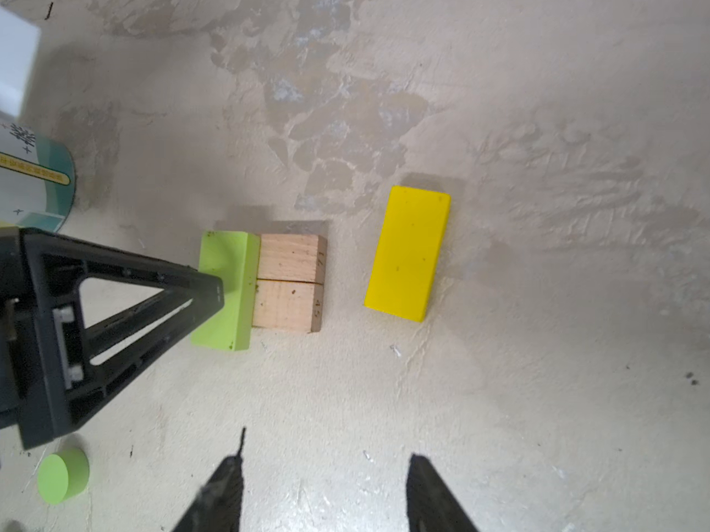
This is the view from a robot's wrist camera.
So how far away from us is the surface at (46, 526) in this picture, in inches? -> 9.7 in
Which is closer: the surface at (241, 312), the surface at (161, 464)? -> The surface at (241, 312)
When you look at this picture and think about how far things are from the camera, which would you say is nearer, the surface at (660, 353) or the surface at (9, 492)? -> The surface at (660, 353)
